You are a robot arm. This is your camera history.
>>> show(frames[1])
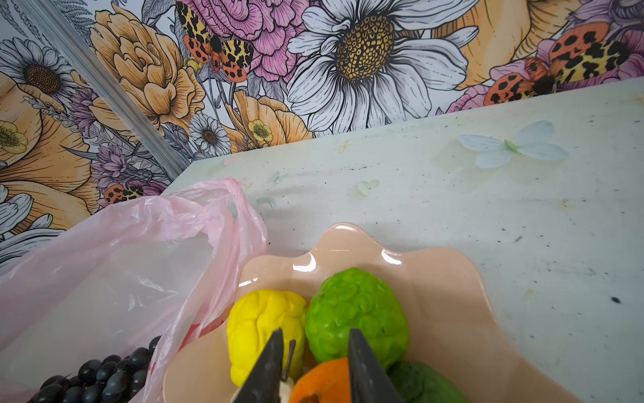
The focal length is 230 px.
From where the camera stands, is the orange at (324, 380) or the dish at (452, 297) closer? The orange
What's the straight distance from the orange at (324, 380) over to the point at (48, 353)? Roughly 360mm
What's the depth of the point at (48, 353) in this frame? Roughly 262mm
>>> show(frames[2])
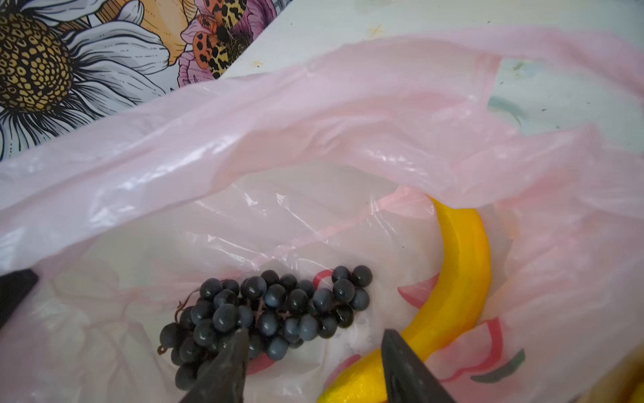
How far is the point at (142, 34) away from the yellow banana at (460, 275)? Roughly 500mm
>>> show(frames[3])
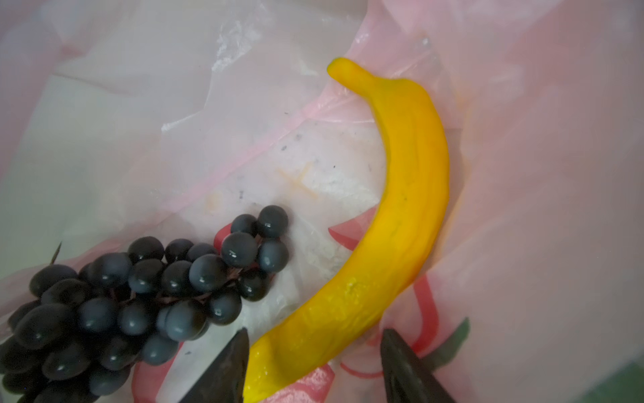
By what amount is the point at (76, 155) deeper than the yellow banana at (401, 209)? Roughly 108mm
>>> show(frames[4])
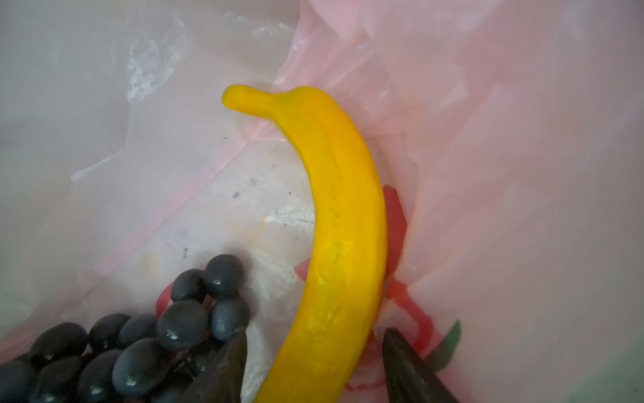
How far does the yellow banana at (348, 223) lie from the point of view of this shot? Roughly 82mm
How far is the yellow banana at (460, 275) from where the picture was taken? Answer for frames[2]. Roughly 141mm
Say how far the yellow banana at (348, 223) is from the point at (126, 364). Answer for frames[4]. Roughly 103mm
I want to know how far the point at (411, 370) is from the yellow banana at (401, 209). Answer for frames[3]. Roughly 56mm
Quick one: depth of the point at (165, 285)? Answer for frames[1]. Roughly 360mm
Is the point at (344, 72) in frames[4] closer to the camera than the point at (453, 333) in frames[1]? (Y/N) Y
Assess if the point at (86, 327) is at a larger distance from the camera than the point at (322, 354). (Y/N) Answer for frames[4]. Y
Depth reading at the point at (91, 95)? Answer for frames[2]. Roughly 327mm
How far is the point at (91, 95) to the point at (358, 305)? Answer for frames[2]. Roughly 450mm
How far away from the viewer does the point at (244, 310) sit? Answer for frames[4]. Roughly 107mm
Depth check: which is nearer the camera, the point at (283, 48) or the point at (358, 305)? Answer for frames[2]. The point at (358, 305)
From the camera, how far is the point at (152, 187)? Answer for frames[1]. Roughly 683mm
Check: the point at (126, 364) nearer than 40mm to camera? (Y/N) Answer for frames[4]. N
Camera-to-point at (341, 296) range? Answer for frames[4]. Roughly 78mm
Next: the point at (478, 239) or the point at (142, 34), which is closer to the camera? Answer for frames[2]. The point at (478, 239)
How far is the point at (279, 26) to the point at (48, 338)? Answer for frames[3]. Roughly 216mm
